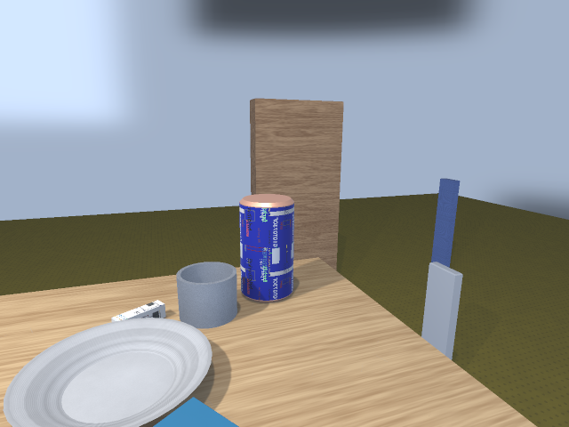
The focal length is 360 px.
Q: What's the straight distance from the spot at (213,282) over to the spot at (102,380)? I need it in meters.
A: About 0.125 meters.
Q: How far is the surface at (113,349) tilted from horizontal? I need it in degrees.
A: About 29 deg.
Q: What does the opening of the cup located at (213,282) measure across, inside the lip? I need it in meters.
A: About 0.056 meters.
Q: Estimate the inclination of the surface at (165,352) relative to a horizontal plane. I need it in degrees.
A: About 28 deg.
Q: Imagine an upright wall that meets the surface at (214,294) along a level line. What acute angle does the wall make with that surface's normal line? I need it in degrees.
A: About 89 deg.
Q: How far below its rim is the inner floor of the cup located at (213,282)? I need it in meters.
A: About 0.044 meters.
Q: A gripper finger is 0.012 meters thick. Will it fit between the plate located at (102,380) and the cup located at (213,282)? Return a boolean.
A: True
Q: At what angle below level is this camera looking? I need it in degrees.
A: About 13 deg.
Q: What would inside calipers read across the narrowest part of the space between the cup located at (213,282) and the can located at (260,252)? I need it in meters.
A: About 0.019 meters.
